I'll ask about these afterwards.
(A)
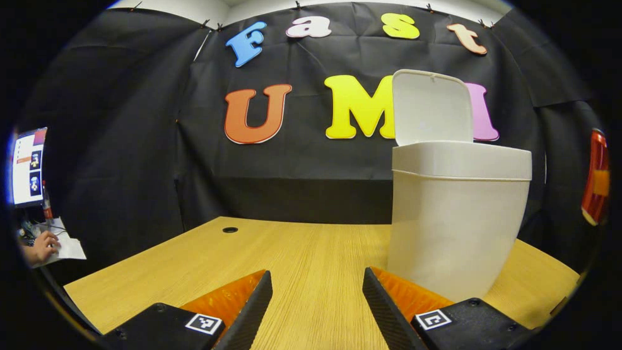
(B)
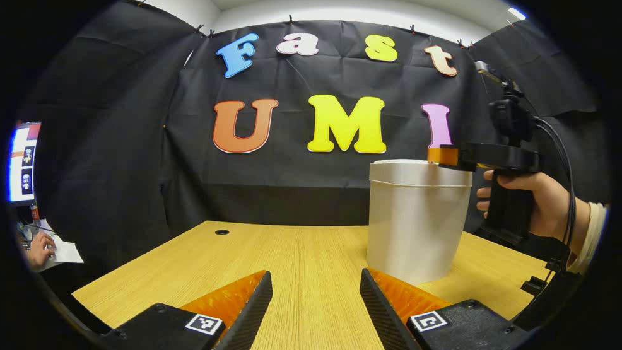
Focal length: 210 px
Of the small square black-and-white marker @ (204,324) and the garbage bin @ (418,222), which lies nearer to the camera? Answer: the small square black-and-white marker
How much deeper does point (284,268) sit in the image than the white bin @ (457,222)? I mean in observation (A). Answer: 7.9 inches
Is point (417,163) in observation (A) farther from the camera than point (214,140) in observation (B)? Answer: no
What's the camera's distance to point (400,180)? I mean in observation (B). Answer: 12.2 inches
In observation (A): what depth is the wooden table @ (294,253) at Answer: 17.4 inches
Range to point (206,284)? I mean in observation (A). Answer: 11.1 inches
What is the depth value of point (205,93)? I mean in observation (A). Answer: 30.6 inches
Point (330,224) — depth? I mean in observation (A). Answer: 26.2 inches
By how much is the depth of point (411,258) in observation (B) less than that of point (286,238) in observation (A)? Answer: 9.0 inches
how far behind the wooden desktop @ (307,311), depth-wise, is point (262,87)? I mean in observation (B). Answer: 22.8 inches
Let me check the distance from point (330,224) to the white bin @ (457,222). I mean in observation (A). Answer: 20.6 inches
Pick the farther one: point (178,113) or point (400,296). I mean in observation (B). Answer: point (178,113)
